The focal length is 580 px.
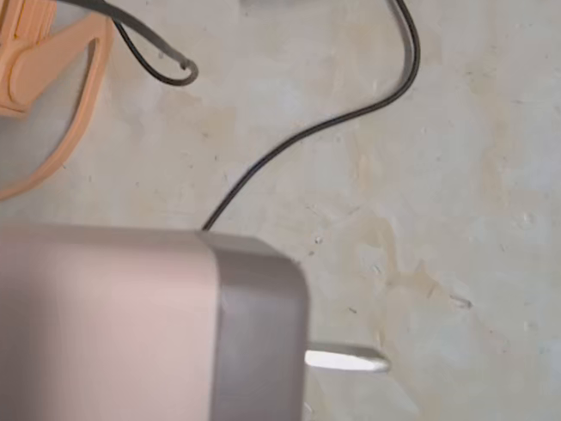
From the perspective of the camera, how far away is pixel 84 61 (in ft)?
0.924

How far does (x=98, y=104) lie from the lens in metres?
0.284

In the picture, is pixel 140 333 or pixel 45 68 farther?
pixel 45 68

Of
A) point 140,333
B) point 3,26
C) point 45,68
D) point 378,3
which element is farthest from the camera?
point 378,3

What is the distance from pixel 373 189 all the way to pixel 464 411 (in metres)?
0.090

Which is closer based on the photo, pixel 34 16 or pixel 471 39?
pixel 34 16

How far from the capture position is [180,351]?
0.072 m

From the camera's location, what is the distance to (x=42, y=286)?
2.64 inches

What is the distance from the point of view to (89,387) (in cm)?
6.9

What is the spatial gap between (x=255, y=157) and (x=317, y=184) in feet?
0.097

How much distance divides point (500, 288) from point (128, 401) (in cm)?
23.6

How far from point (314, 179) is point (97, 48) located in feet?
0.397

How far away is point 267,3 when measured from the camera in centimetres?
28.1

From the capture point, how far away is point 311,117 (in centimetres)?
28.3

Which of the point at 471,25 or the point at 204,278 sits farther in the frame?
the point at 471,25

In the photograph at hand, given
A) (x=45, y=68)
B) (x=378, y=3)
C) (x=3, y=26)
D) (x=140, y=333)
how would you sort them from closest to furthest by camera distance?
(x=140, y=333) → (x=3, y=26) → (x=45, y=68) → (x=378, y=3)

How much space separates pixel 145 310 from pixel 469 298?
0.762 feet

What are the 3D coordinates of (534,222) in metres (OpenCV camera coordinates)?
(0.097, 0.001, 0.283)

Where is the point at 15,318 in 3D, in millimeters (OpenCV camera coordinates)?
(-32, 13, 67)

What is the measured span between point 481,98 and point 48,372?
0.816ft

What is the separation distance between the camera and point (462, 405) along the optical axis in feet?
0.933

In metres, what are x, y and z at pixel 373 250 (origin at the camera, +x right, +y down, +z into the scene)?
(0.036, 0.015, 0.284)

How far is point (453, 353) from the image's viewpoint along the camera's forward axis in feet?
0.932
